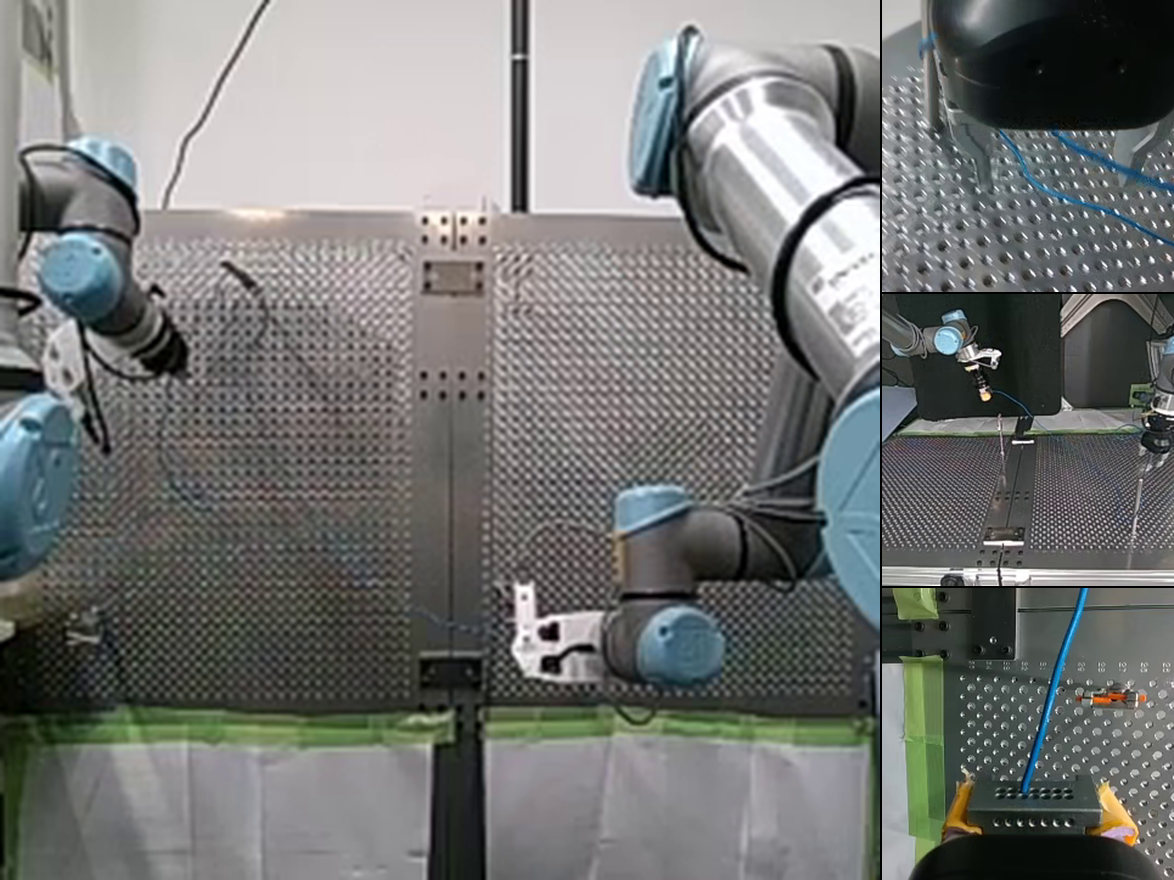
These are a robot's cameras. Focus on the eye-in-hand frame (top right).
Input: What is the true 3D distance from the point at 938,263 to the point at 900,38 (inches)?
Output: 9.7 inches
Input: From where this photo was taken, how far away is the point at 1147,268 (inches)?
Output: It's about 11.2 inches away.
Input: How distant is the point at 989,230 from the point at 927,114 (inches)?
Output: It's about 4.4 inches.
Input: Please compute the straight-line distance between the point at 1168,263 and the point at 1059,225. Answer in inches.
Output: Around 3.6 inches, point to point.
Input: Quick one: depth of the point at 1059,225 (inches)?
Output: I'd say 11.5 inches.
